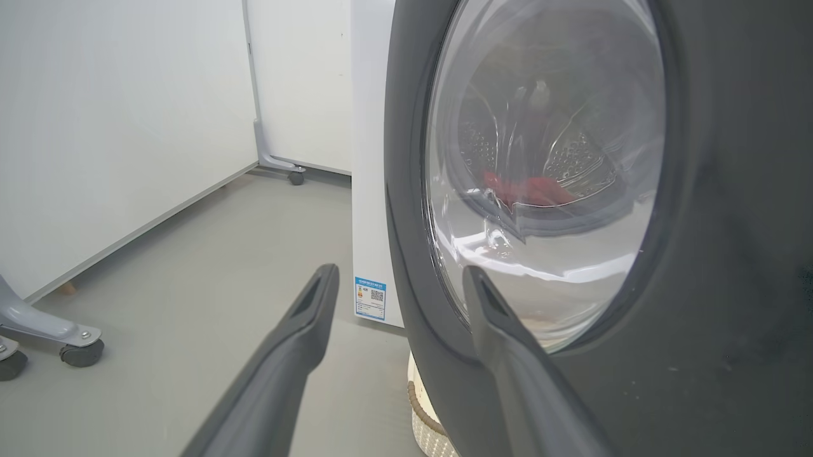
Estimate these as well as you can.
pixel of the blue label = (370,299)
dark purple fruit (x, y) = Not in the image
